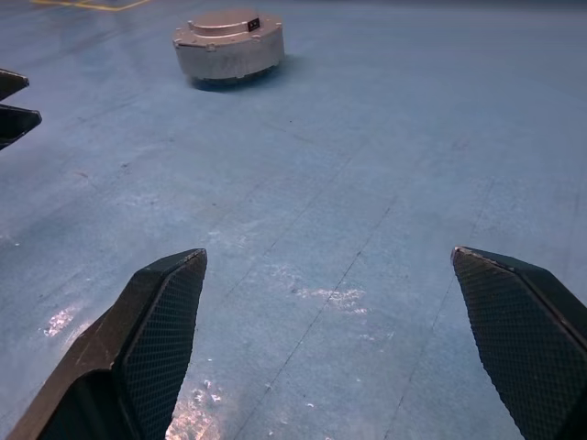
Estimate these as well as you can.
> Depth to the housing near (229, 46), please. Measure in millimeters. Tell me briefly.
Its depth is about 293 mm.
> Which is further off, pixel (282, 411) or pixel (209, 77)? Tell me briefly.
Pixel (209, 77) is the more distant one.
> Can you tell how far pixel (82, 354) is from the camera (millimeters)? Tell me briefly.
Close to 60 mm.
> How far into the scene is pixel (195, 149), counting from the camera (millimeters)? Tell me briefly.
Its depth is about 254 mm.
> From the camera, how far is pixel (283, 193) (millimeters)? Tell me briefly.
208 mm or so.
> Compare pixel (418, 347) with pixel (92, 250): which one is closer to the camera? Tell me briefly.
The nearer one is pixel (418, 347).
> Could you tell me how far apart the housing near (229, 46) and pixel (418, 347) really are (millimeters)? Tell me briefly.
My estimate is 265 mm.
